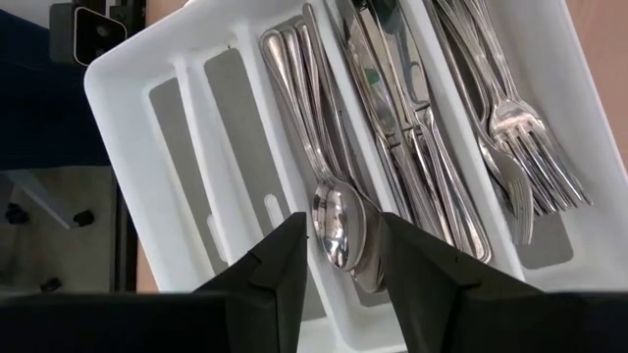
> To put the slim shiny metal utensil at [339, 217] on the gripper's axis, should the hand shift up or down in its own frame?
down
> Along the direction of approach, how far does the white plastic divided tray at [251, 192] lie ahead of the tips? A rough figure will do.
15 cm
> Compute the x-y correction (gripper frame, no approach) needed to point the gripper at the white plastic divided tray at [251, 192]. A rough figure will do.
6 cm left, then 5 cm down
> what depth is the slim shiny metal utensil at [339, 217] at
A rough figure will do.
21 cm
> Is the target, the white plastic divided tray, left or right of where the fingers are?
left
